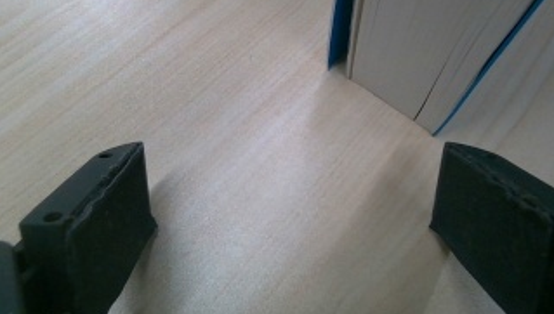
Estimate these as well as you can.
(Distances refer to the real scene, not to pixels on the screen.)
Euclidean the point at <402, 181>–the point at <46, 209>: 9 centimetres
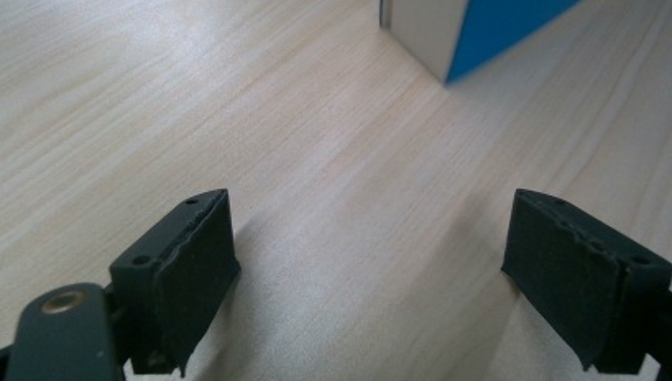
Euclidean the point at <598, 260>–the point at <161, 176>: 12 centimetres
